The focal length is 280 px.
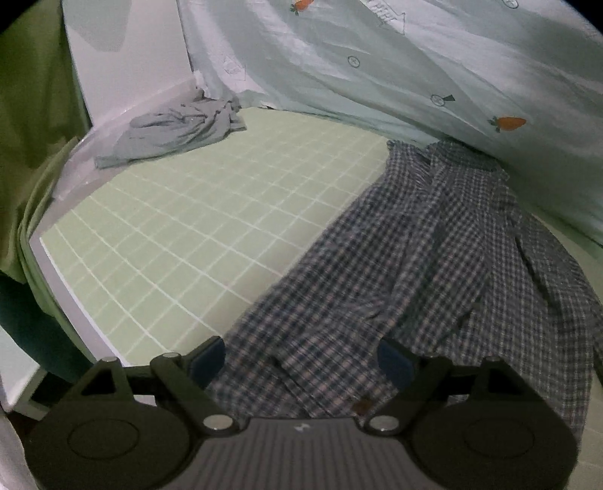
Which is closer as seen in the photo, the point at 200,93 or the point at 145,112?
the point at 145,112

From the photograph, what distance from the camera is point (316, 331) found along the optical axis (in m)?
0.25

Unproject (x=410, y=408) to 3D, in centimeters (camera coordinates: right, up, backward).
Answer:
(2.9, -3.6, -6.4)

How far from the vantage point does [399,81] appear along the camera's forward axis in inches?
16.50

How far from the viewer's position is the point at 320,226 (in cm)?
37.1

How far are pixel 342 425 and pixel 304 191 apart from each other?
1.297 ft

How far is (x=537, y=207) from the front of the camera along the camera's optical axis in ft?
1.39

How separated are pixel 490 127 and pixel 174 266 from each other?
0.56m

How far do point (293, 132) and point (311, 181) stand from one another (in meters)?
0.21

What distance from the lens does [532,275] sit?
0.978 ft

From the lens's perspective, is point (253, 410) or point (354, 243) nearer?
point (253, 410)

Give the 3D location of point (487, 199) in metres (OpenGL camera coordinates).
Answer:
(0.314, 0.124, -0.390)

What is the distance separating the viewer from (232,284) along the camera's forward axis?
0.31 m

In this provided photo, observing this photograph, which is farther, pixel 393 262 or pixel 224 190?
pixel 224 190

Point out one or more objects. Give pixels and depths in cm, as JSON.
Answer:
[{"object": "crumpled grey garment", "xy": [181, 132], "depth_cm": 49.8}, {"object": "pale carrot-print sheet", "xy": [414, 75], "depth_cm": 39.0}, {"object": "brown button", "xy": [361, 405], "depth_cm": 21.3}, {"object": "blue-and-white checked shirt", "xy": [414, 264], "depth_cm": 28.8}, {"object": "green grid mat", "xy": [188, 225], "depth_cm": 36.7}]

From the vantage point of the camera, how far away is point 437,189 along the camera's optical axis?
0.34 m

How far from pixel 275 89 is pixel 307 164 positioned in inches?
13.47

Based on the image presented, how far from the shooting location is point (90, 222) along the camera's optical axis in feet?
1.23
